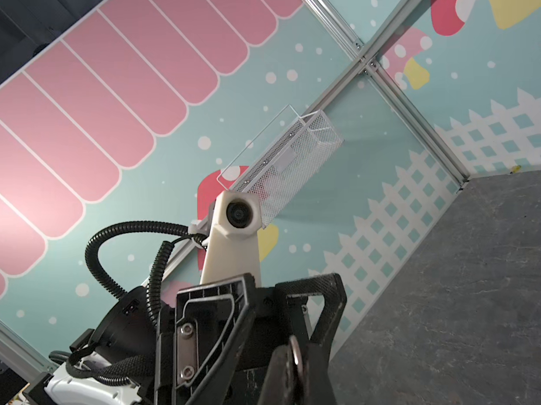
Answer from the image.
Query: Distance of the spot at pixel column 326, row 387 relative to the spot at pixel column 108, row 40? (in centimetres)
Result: The straight-line distance between the spot at pixel column 108, row 40 and the spot at pixel column 326, row 387 is 85.3 centimetres.
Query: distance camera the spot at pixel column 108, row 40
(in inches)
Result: From the lens, the spot at pixel column 108, row 40 is about 28.4 inches away.
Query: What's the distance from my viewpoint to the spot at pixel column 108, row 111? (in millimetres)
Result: Measured from the camera, the spot at pixel column 108, row 111 is 718 millimetres away.
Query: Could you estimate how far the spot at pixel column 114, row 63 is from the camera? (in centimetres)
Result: Seen from the camera, the spot at pixel column 114, row 63 lies at a depth of 72.2 centimetres.
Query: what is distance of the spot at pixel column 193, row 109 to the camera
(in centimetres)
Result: The spot at pixel column 193, row 109 sits 73.6 centimetres from the camera.
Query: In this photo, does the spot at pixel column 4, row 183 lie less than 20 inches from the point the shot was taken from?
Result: nope
